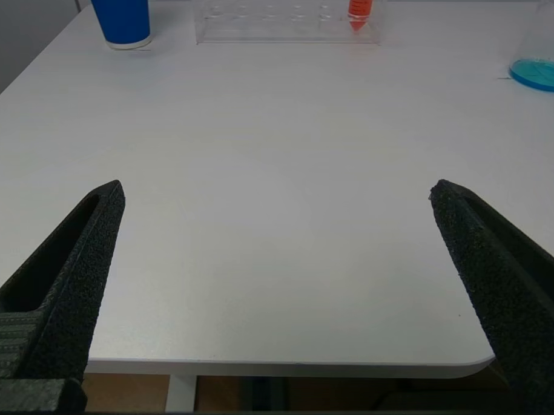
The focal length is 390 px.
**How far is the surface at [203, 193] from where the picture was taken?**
30.4 cm.

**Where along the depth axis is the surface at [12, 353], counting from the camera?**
6.3 cm.

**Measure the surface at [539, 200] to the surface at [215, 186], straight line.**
25.1 cm.

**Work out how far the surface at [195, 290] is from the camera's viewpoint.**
24.1 cm.

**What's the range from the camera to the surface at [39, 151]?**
33.4 cm.

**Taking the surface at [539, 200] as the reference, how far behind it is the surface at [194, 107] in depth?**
8.3 cm.

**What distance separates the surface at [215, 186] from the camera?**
31.1 cm.

